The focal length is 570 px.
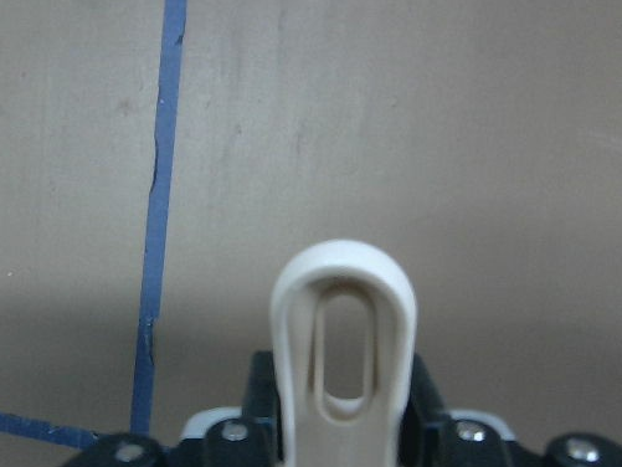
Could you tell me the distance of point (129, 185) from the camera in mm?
272

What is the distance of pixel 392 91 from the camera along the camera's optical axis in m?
0.251

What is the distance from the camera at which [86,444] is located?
10.65 inches

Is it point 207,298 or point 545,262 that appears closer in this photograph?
point 545,262

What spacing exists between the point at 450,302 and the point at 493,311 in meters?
0.018

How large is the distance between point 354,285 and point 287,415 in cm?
3.5

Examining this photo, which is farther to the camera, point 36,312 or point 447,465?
point 36,312

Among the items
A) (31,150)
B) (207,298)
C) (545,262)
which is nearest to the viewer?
(545,262)

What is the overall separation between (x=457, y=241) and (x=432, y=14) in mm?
97

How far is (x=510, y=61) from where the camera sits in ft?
0.794

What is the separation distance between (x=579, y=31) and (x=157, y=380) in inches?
9.30

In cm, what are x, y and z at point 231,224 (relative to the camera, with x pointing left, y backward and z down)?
(3.6, -26.1, -0.4)

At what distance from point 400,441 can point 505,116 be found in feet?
0.507

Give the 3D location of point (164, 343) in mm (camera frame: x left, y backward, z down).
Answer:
(69, -265, 51)

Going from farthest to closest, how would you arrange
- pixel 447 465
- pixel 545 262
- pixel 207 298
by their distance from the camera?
pixel 207 298 → pixel 545 262 → pixel 447 465

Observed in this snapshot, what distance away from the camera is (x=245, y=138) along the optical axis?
262 millimetres

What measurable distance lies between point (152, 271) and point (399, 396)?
0.165m

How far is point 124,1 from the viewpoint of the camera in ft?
0.905

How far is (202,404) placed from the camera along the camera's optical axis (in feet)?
0.853

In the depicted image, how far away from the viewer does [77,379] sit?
10.70 inches

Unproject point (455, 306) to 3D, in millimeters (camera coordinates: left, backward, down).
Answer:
(-60, -242, 31)

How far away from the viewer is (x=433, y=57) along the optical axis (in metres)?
0.248

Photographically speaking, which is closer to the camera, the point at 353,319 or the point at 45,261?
the point at 353,319
